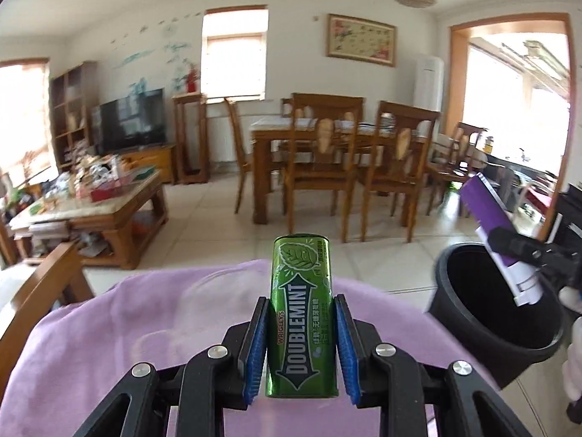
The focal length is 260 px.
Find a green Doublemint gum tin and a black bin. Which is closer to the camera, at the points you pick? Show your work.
Green Doublemint gum tin: pixel (300, 317), depth ≈ 10.9 cm
Black bin: pixel (499, 317), depth ≈ 44.0 cm
Compare the depths: 10.9 < 44.0
Closer to the camera: green Doublemint gum tin
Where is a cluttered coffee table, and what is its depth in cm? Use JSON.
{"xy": [87, 209], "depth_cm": 125.8}
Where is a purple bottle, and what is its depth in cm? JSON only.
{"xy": [488, 212], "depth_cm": 15.4}
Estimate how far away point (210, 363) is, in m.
0.068
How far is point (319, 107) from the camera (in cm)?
138.5
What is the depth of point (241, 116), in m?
3.180
